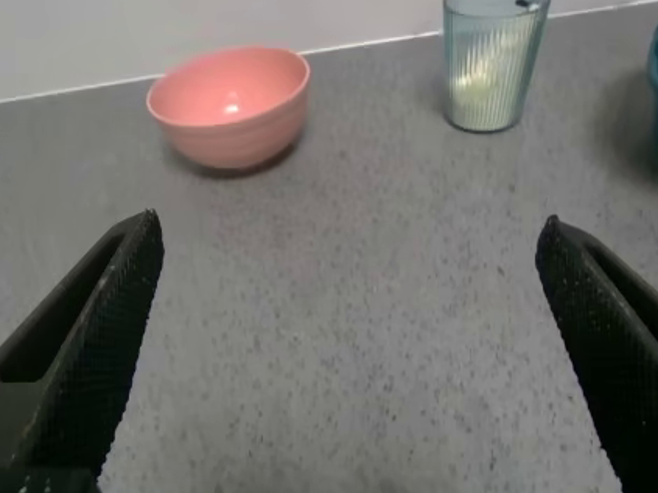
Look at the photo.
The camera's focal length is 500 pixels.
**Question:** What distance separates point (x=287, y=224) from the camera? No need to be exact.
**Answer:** Relative to the camera, point (x=287, y=224) sits at a depth of 0.41 m.

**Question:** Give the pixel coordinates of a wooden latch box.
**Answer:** I don't see any wooden latch box in this image.

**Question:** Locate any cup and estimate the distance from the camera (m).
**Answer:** (x=492, y=55), 0.42 m

